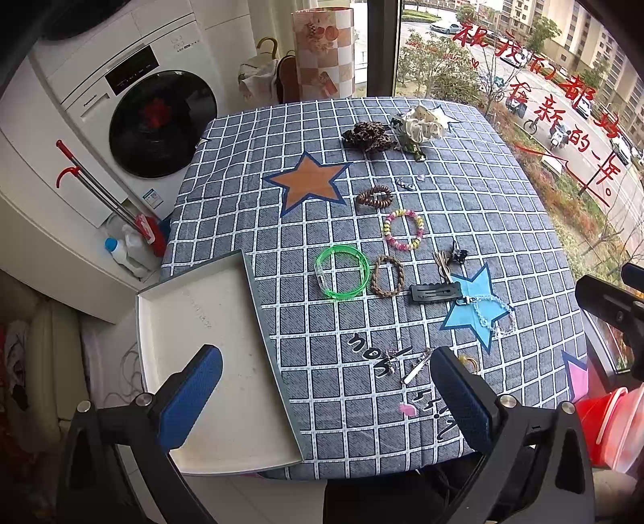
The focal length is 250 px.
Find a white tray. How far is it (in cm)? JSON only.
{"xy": [242, 432], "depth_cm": 27.0}
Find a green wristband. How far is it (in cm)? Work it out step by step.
Position in the image: (349, 250)
Edges: (317, 278), (369, 265)
Size in the image = √((369 - 317)² + (278 - 265)²) = 54 px
Physical size ≈ 7.5 cm
Depth = focal length · physical size / size in the image = 250 · 7.5 / 54 = 34.7 cm
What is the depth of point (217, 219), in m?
0.408
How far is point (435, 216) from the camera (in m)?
0.372
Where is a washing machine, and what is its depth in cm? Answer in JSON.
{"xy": [146, 106], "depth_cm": 60.2}
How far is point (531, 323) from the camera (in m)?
0.289
